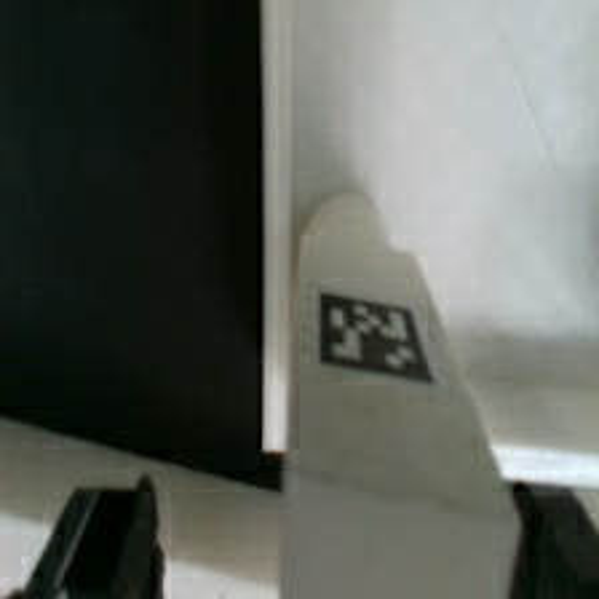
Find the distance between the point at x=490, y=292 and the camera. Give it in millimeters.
Approximately 148 millimeters
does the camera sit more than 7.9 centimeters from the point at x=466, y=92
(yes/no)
Yes
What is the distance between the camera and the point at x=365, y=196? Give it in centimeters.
Approximately 14.2 centimeters
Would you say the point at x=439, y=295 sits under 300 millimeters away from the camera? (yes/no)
Yes
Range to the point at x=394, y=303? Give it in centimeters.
Approximately 9.6 centimeters
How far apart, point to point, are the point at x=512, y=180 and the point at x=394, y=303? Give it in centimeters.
Approximately 7.0 centimeters
